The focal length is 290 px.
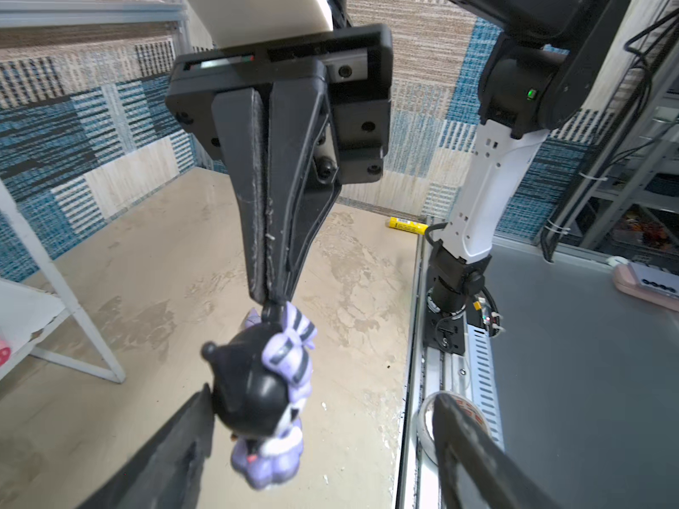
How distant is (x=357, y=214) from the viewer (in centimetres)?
78.6

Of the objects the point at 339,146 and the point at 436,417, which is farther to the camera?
the point at 339,146

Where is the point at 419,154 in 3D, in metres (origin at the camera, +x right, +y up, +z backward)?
(0.199, 0.239, -0.730)

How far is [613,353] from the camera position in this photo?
554mm

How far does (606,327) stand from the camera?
599 mm

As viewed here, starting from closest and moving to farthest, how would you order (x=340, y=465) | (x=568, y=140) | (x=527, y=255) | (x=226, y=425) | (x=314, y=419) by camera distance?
(x=226, y=425), (x=340, y=465), (x=314, y=419), (x=568, y=140), (x=527, y=255)

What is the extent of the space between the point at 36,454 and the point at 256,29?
508 mm

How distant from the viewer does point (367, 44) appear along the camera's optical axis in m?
0.115

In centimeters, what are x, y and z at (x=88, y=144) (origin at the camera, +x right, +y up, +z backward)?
(-54.5, 22.3, -58.0)

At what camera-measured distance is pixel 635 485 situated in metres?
0.407

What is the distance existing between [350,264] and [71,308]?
46.7 centimetres

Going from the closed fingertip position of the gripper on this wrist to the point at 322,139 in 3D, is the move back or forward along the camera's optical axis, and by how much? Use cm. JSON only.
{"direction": "forward", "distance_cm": 3.0}

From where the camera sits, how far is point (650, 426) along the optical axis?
1.528 ft

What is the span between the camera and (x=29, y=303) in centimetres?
28.9

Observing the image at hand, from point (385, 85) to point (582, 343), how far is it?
65.2 centimetres

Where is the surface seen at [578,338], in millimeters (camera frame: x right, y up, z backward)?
(448, -146, -570)

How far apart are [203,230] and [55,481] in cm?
45.6

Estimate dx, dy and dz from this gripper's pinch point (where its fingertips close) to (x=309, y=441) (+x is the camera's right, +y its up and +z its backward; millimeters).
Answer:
(-35, -185, -290)

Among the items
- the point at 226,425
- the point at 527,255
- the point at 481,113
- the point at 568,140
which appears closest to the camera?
the point at 226,425

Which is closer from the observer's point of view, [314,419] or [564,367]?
[314,419]

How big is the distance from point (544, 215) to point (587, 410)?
437 mm

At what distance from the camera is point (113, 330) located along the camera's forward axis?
17.94 inches

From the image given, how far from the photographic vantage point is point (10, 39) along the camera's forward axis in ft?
1.389

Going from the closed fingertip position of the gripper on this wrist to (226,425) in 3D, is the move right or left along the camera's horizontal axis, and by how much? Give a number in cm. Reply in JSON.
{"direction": "left", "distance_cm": 2.8}

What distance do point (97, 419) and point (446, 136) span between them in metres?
0.807

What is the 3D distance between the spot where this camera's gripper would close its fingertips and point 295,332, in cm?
2.5

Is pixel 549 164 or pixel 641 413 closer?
pixel 641 413
